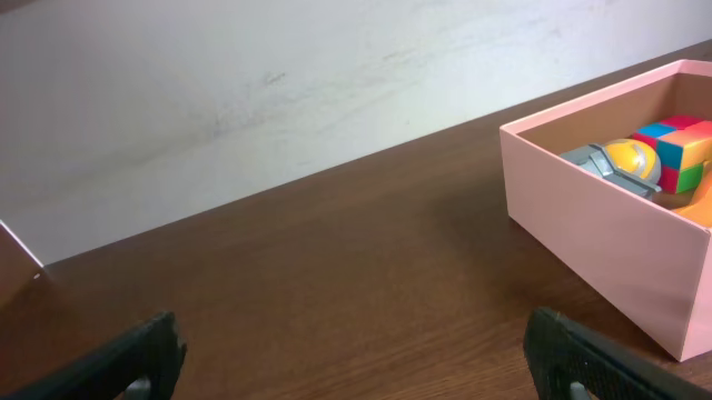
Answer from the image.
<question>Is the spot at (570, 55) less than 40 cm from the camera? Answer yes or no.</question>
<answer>No</answer>
